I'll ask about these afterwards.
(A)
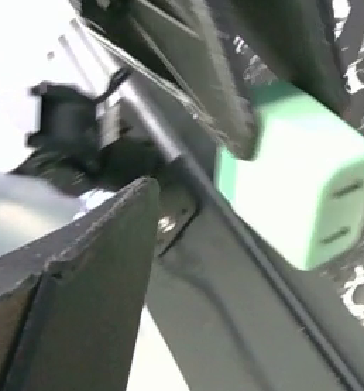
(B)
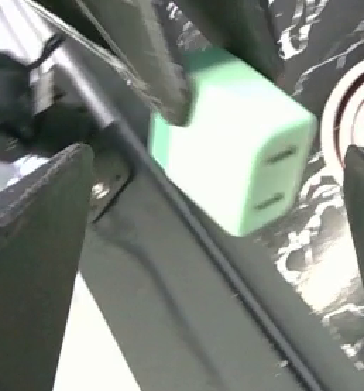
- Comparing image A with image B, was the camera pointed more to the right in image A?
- no
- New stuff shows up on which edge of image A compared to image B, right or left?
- left
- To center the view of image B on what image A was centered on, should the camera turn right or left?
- left
